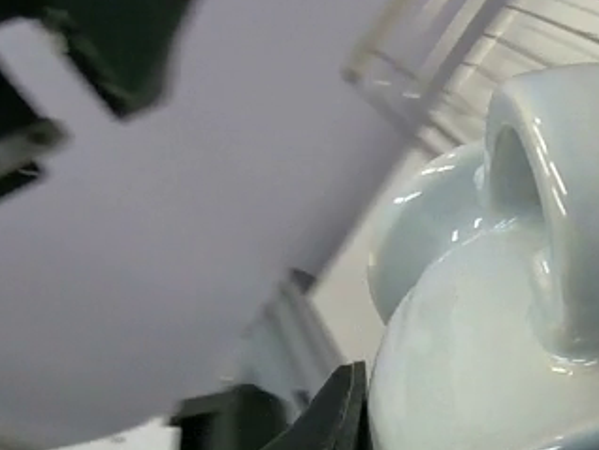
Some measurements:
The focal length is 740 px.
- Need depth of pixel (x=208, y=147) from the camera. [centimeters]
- About 70.9cm.
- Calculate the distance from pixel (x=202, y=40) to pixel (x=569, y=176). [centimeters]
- About 62.1cm apart.
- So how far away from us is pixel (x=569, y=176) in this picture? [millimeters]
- It's about 75mm away.
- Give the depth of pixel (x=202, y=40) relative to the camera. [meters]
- Somewhere near 0.667m.
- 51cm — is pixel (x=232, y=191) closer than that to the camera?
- no
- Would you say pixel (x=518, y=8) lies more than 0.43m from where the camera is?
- yes
